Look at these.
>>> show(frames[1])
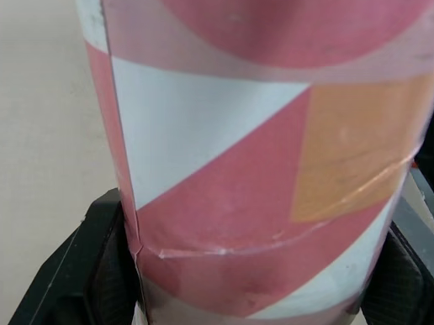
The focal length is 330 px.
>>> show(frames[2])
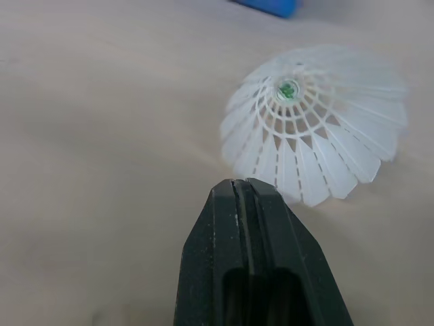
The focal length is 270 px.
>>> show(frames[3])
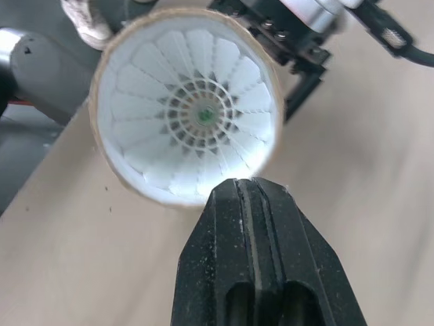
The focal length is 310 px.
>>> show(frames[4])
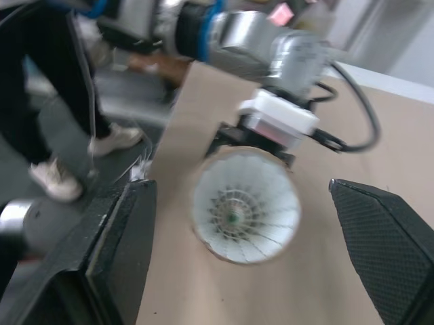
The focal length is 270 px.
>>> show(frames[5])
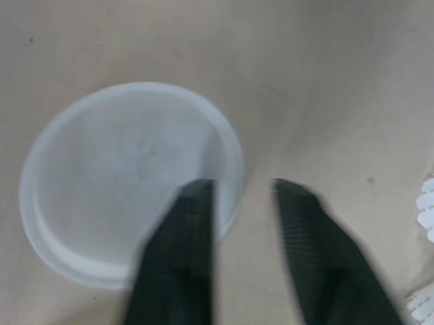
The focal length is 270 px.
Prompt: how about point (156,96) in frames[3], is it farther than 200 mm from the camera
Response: No.

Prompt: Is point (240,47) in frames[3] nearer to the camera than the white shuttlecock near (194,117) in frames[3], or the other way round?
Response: Point (240,47) in frames[3] is nearer the lens.

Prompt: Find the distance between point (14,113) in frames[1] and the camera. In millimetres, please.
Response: 151 mm.

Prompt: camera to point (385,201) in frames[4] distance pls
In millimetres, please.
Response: Roughly 74 mm.

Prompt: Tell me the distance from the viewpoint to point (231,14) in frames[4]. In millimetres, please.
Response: That's 254 mm.

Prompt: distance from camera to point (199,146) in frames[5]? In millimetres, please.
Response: Maybe 102 mm.

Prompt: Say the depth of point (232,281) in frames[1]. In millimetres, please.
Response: Maybe 57 mm.

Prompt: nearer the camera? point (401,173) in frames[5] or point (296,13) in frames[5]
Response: It looks like point (296,13) in frames[5] is nearer.

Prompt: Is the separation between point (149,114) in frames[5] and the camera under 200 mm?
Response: Yes.

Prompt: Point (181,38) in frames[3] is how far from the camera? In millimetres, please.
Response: I'd say 115 mm.

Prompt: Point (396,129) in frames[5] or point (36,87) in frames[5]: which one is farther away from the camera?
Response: Point (396,129) in frames[5], it's more distant.

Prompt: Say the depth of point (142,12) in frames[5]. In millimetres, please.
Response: Its depth is about 82 mm.

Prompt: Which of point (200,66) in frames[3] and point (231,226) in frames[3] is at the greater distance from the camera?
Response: Point (200,66) in frames[3], it's more distant.

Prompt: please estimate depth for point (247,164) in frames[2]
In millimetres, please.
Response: I'd say 121 mm.

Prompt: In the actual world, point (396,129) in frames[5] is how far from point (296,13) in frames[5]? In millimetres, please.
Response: 76 mm or so.

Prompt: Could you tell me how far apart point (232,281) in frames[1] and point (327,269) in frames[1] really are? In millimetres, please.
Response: ~17 mm

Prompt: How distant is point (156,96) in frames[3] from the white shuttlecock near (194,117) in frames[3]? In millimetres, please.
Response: Approximately 20 mm.

